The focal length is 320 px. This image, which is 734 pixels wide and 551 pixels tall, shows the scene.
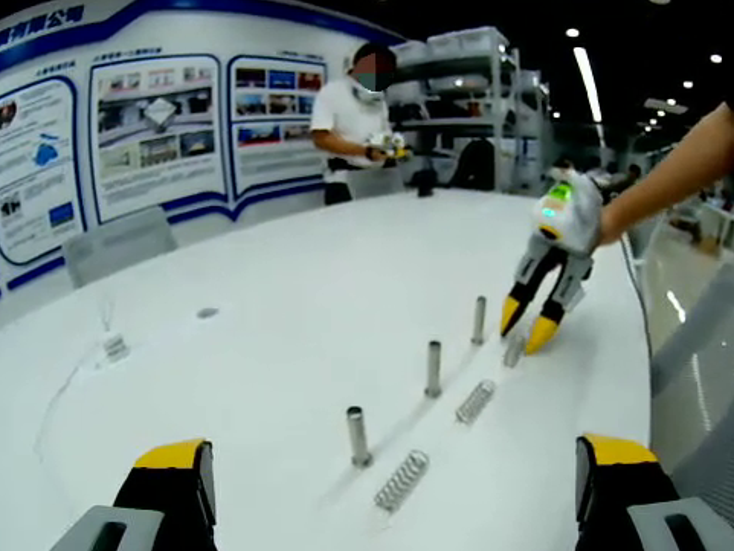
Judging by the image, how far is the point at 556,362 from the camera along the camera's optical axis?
31.2cm

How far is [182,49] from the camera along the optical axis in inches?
59.84

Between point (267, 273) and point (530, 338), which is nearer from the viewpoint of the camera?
point (530, 338)

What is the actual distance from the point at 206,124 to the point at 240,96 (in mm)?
339

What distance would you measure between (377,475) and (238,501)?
0.362 ft

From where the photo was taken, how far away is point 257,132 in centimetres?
218.7

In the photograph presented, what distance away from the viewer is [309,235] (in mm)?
911

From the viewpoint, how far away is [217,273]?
66.8cm

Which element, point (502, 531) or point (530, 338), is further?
point (530, 338)

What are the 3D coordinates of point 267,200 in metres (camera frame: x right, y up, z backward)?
(-0.784, 0.591, -2.424)

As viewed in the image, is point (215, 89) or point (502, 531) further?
point (215, 89)

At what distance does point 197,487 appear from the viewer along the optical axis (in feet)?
0.217

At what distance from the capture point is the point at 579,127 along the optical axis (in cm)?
421.9

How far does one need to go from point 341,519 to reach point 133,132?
2.232 m

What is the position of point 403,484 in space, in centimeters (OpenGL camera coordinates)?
(2.4, -14.8, -19.4)

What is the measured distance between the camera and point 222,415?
27.4 cm

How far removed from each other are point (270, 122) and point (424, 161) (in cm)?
132.0
